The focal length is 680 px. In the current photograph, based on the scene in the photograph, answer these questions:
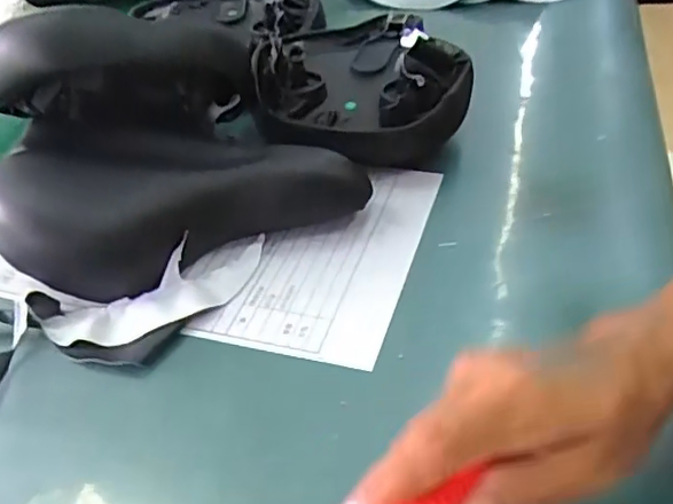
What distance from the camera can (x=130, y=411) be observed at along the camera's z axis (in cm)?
37.9

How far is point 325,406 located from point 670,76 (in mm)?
897

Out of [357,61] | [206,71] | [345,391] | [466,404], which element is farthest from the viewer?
[357,61]

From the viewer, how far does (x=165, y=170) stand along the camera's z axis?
469 millimetres

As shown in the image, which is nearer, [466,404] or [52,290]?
[466,404]

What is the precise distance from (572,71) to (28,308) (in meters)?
0.794

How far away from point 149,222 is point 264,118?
128mm

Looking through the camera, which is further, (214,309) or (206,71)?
(206,71)

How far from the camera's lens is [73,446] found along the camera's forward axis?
0.370m

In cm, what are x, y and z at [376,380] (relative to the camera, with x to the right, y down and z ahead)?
(2.3, 7.4, 38.7)

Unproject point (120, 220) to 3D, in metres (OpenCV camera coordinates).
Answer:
(-0.144, -0.021, 0.460)

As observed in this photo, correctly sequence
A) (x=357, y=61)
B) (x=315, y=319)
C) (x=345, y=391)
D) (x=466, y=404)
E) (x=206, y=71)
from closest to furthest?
(x=466, y=404) → (x=345, y=391) → (x=315, y=319) → (x=206, y=71) → (x=357, y=61)

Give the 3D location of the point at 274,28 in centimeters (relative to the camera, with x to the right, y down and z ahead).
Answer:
(-5.9, -21.6, 65.5)

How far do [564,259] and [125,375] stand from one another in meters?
0.290

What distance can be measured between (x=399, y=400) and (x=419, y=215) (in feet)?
0.567

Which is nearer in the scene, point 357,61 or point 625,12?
point 357,61

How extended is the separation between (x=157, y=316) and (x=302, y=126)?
190mm

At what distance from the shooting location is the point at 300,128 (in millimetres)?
525

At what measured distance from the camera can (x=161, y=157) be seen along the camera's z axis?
480 mm

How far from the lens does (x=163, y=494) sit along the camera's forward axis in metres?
0.342

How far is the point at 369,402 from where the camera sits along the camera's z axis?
1.233 feet

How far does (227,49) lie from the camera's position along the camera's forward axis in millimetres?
516

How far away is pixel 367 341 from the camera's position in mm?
407
